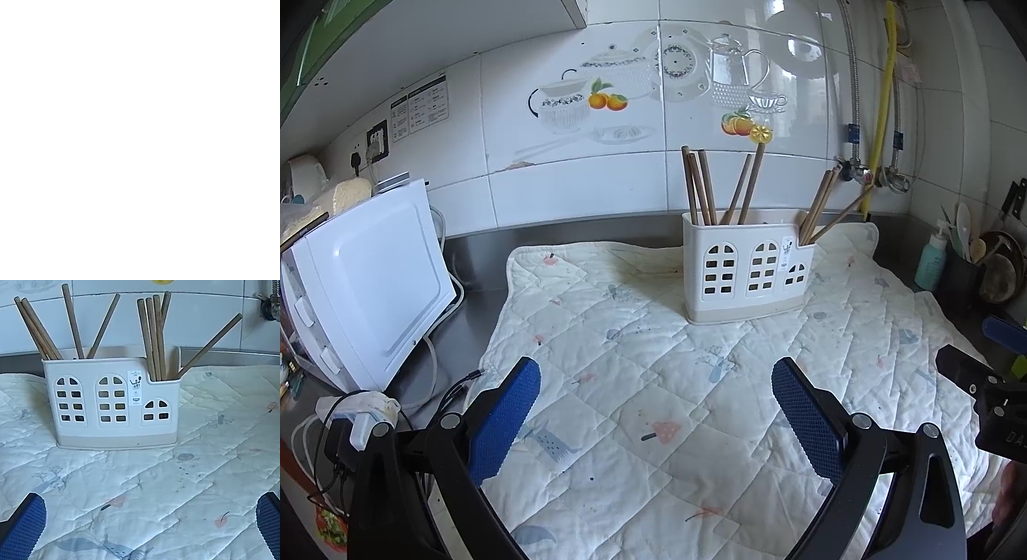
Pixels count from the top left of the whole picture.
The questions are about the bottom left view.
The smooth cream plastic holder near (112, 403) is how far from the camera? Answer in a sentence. In camera coordinates, the smooth cream plastic holder near (112, 403) has a depth of 38 centimeters.
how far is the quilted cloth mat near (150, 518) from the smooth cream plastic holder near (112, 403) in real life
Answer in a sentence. The distance from the smooth cream plastic holder near (112, 403) to the quilted cloth mat near (150, 518) is 17 centimeters.
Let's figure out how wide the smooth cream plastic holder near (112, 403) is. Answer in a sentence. In reality, the smooth cream plastic holder near (112, 403) is 19 centimeters wide.
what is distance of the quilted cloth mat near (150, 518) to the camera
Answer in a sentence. In camera coordinates, the quilted cloth mat near (150, 518) has a depth of 29 centimeters.
